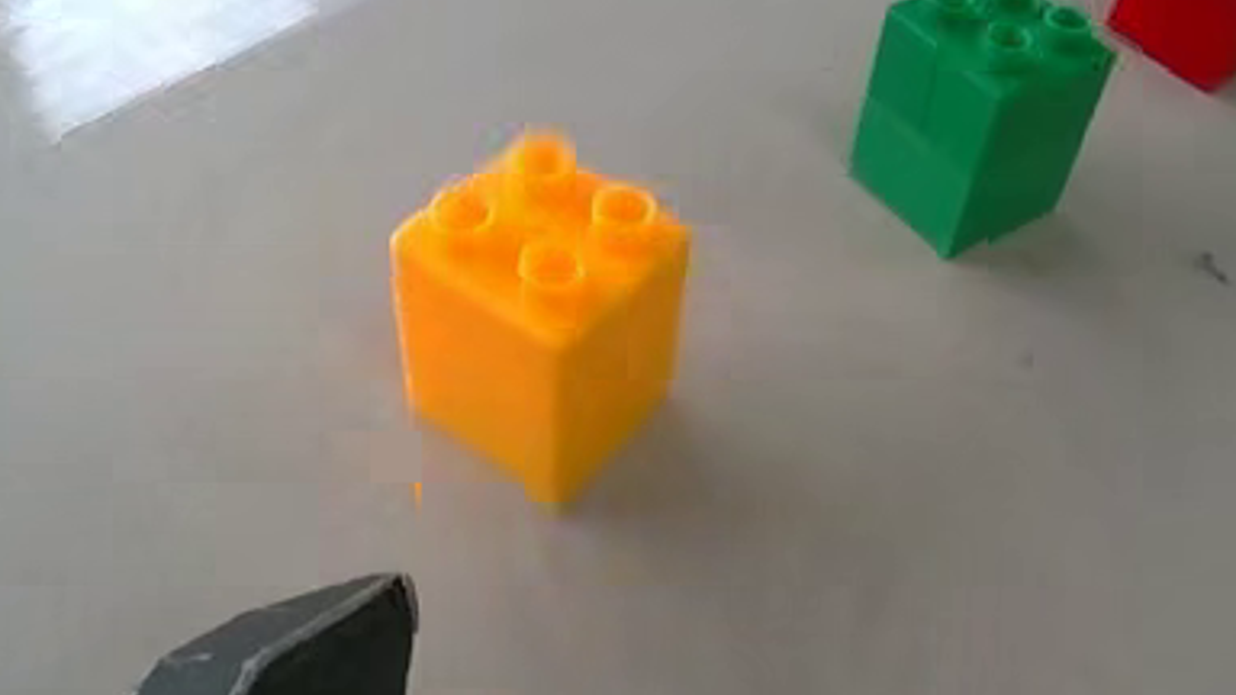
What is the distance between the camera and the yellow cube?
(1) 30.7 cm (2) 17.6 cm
(2) 17.6 cm
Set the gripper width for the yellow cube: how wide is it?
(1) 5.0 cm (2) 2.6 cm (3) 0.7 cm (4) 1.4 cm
(1) 5.0 cm
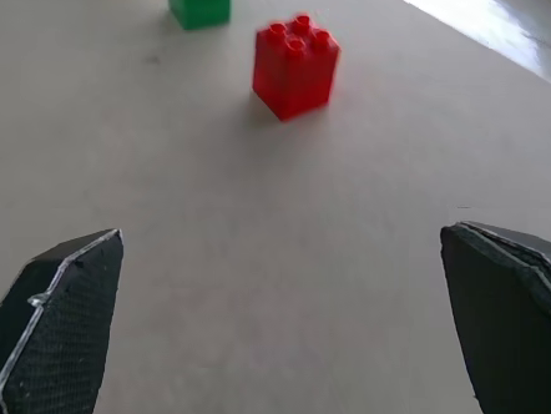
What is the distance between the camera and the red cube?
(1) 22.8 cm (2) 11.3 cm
(1) 22.8 cm
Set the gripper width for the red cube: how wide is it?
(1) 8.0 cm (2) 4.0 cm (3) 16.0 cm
(2) 4.0 cm
